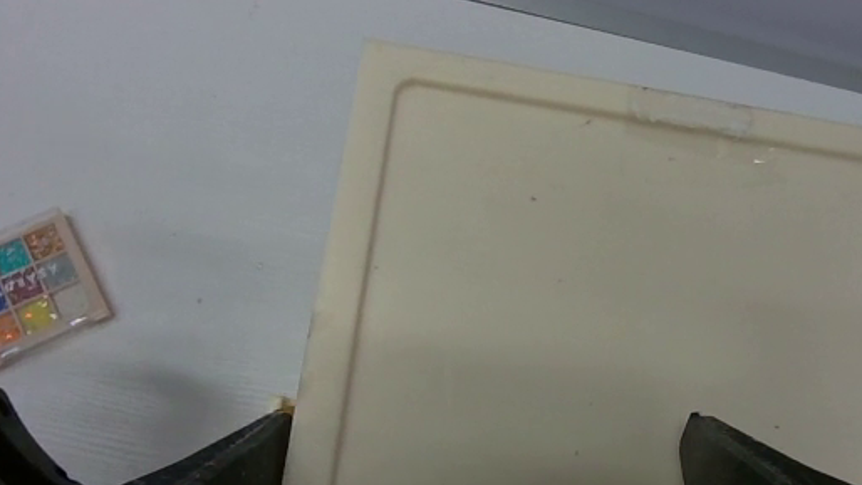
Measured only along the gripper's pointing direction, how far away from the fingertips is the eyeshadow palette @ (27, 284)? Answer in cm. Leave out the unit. 17.6
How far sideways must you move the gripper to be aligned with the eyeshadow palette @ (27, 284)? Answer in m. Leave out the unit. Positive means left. 0.256
